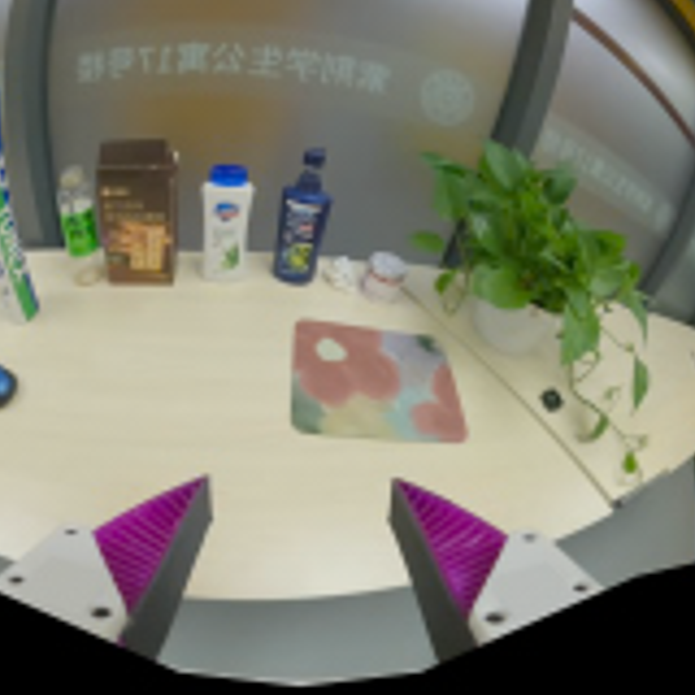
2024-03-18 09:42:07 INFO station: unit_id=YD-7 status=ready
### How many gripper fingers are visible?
Two

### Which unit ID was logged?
YD-7

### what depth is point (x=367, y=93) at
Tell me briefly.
Around 59.7 cm.

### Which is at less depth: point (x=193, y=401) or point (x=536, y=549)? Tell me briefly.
Point (x=536, y=549) is nearer the lens.

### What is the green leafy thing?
A potted plant

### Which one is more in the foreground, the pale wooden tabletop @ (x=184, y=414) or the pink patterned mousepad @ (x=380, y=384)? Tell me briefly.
Looks like the pale wooden tabletop.

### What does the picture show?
A gripper with two purple-ribbed fingers faces a pale desk holding bottles, a brown box, a floral mat and a potted plant.

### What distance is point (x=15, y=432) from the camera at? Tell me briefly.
Estimated at 33.6 cm.

